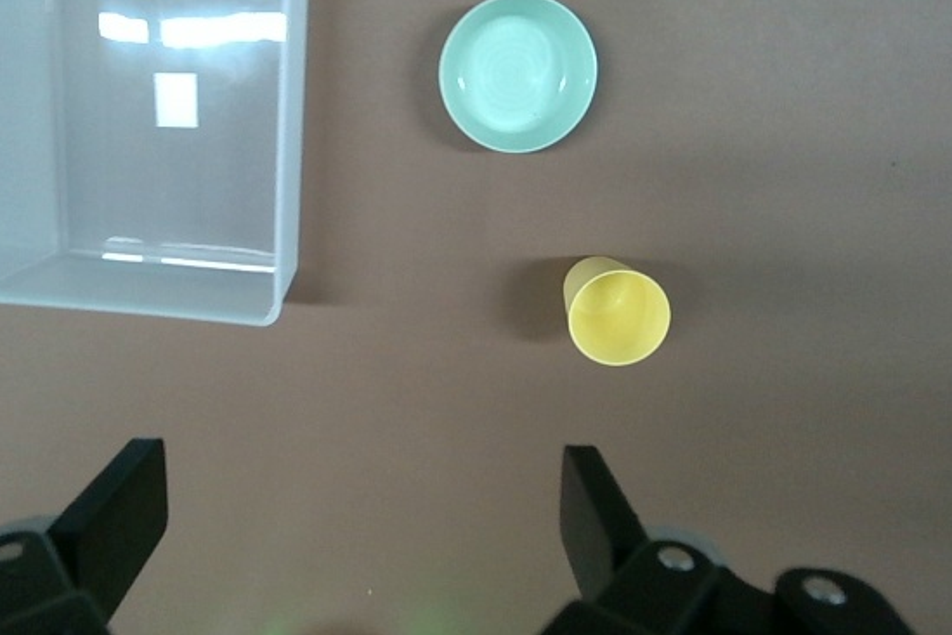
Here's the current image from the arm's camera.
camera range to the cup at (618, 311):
578 millimeters.
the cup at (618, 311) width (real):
86 millimeters.
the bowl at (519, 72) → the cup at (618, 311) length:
221 millimeters.
